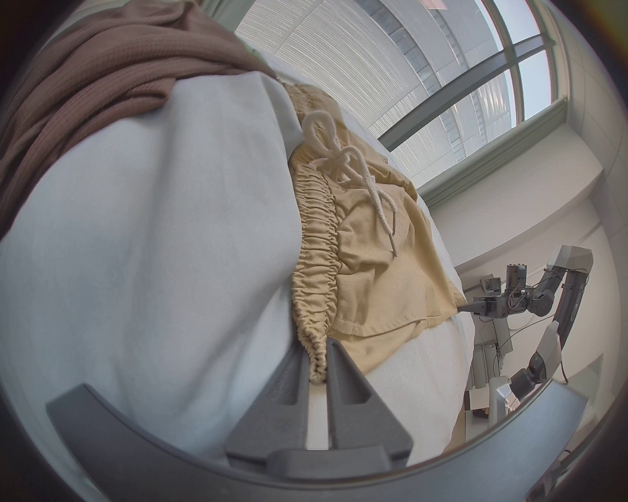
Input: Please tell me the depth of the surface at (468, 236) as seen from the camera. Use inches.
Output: around 57.4 in
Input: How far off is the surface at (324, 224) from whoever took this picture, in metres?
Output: around 0.104 m
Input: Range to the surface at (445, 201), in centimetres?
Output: around 162.2 cm
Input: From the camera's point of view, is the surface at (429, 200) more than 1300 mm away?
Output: yes
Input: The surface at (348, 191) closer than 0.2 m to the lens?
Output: yes
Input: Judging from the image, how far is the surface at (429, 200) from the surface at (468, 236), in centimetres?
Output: around 60.3 cm
